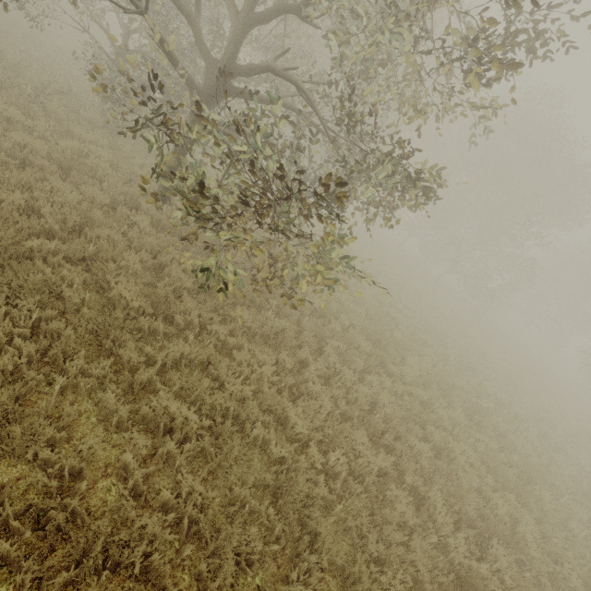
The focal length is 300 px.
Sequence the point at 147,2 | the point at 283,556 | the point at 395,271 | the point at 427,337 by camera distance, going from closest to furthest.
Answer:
the point at 283,556 → the point at 147,2 → the point at 427,337 → the point at 395,271

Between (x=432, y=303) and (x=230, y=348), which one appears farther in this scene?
(x=432, y=303)

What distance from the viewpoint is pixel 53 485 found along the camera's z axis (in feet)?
9.71

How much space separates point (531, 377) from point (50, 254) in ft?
81.0

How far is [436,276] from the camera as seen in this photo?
30547 mm

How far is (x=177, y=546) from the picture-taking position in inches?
132

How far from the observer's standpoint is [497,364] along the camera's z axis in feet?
55.7

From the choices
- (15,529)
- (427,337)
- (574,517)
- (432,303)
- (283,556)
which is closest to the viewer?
(15,529)

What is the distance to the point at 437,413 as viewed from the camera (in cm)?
820

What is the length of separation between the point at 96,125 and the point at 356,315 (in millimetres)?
11603

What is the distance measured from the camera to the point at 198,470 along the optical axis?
408cm

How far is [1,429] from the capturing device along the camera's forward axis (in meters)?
3.09

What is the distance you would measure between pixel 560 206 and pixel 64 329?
98.0 feet

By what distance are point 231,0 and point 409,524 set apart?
11.3 metres

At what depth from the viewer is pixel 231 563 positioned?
3.06 m

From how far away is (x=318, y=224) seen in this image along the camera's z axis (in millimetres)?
19297

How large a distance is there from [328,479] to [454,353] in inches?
442

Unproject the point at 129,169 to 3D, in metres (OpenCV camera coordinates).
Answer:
(-5.52, -4.20, 9.84)

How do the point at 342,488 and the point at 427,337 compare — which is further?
the point at 427,337

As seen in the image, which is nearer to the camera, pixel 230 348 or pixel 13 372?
pixel 13 372

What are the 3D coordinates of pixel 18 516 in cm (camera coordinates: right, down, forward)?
(-268, 214, 286)

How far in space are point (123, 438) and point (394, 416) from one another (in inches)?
219

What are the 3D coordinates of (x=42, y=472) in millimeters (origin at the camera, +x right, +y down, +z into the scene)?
(-2512, 1759, 2939)
